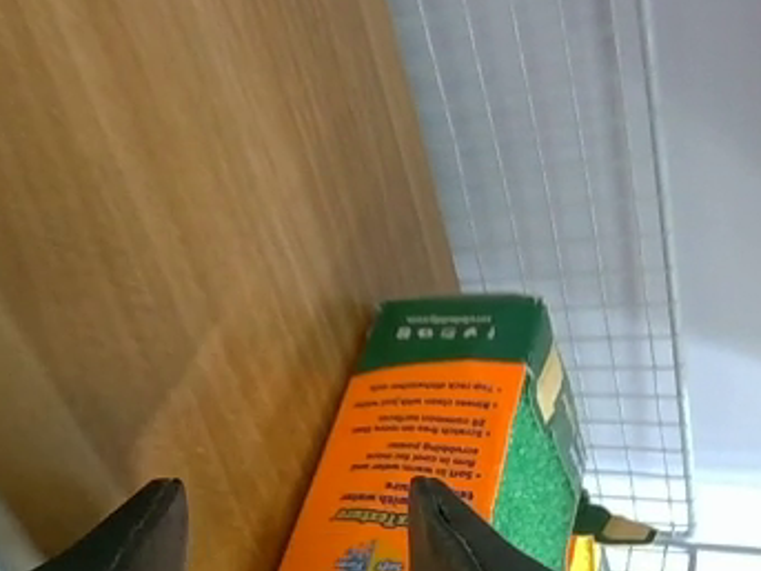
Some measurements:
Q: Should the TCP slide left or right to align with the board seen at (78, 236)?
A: left
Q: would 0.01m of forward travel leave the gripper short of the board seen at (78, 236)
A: yep
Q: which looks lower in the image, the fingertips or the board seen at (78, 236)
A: the fingertips
